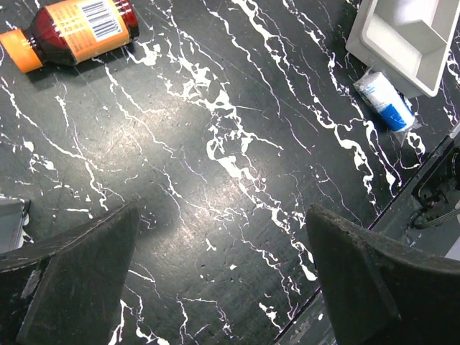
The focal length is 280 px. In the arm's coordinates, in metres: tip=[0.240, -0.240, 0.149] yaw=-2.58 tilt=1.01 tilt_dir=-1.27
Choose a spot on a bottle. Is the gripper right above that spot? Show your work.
Bottle: at (69, 31)
Going straight down, the gripper lands at: (169, 204)
Error right in the image ≈ -0.088 m
Error up in the image ≈ 0.130 m
Image right, in the arm's axes = (cos(yaw), sin(yaw)) = (cos(-2.58), sin(-2.58)) = (-0.846, -0.533)
Image up, in the arm's axes = (-sin(yaw), cos(yaw)) = (0.533, -0.846)
Move = error right · image right + error up · image up = -0.088 · (-0.846, -0.533) + 0.130 · (0.533, -0.846) = (0.144, -0.063) m
Goal = tip + move = (0.240, -0.240) + (0.144, -0.063) = (0.384, -0.303) m
Length of the move = √(0.144² + (-0.063)²) = 0.157 m
Lined up (within 0.02 m)? 0.157 ≥ 0.02, so no
